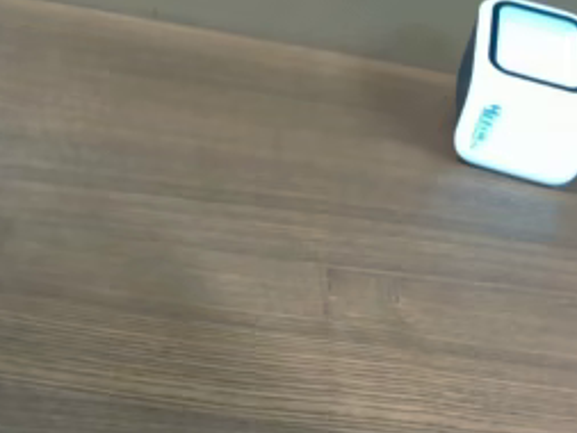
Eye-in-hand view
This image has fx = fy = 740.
how far away is point (491, 272) from the camera in this shot
428 mm.
Tell me how far into the scene point (562, 28) sits, measured from the camera.
534 mm.
camera distance: point (466, 281) less than point (263, 110)? Reply YES or NO.
YES.
How far off is point (562, 28) from point (546, 358)?
267 mm.
Tell me the distance from the viewpoint to point (546, 358).
382 mm.
